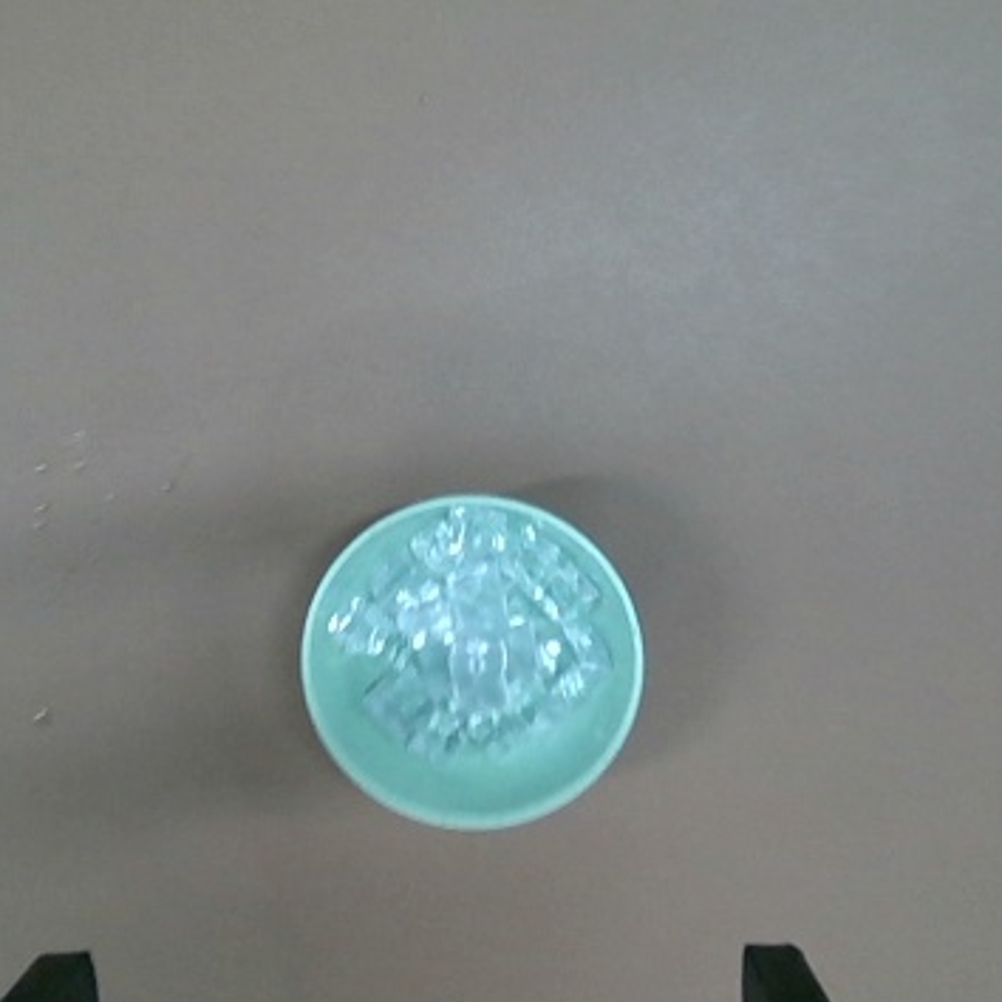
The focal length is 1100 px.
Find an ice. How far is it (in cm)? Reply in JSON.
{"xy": [474, 626], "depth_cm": 45.6}
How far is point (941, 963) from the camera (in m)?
0.505
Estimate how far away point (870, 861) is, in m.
0.496
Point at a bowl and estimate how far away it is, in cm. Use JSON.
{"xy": [349, 726], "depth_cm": 45.4}
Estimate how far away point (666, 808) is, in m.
0.495
